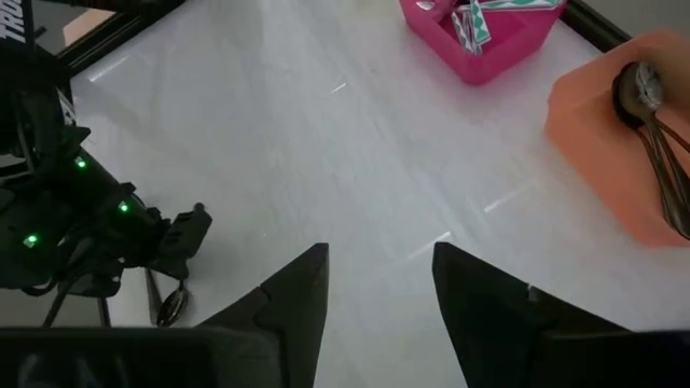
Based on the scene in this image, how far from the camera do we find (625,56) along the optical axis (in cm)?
34.3

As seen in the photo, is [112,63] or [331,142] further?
[112,63]

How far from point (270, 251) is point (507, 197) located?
28.8 centimetres

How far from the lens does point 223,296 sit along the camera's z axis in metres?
0.437

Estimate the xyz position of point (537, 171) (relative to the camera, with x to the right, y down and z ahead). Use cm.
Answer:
(21.1, -2.7, 38.4)

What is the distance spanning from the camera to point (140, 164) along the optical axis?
1.833 feet

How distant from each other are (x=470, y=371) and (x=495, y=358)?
0.046ft

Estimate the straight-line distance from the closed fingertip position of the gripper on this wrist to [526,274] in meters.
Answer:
0.305

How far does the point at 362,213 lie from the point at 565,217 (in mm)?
218

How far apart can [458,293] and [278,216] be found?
0.387 metres

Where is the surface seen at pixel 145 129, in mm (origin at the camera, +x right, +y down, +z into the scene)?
(-340, -112, 584)

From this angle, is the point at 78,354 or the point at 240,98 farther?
the point at 240,98

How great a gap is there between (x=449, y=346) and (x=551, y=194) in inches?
7.64

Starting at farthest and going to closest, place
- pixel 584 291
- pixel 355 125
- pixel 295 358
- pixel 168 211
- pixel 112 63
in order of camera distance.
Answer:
pixel 112 63, pixel 168 211, pixel 355 125, pixel 584 291, pixel 295 358

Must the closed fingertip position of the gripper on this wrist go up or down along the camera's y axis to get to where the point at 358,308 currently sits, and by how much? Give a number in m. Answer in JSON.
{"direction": "down", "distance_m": 0.107}

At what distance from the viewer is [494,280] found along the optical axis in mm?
77

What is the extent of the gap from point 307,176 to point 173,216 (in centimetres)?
21.1

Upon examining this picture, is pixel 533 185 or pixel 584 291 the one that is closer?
pixel 584 291

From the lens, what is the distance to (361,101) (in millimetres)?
481

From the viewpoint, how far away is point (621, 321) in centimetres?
31.8

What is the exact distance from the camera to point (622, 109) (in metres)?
0.361

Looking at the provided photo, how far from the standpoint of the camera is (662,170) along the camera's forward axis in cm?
33.4

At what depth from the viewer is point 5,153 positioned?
28.6cm

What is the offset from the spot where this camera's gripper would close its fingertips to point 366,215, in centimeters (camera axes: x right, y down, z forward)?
(1.3, 0.4, 31.3)

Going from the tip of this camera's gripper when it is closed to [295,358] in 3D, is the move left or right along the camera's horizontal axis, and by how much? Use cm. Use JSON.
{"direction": "left", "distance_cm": 2.0}

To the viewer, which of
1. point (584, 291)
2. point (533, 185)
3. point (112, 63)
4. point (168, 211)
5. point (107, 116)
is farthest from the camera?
point (112, 63)

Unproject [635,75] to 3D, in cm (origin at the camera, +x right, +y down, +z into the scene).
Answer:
(29.4, -12.3, 35.2)
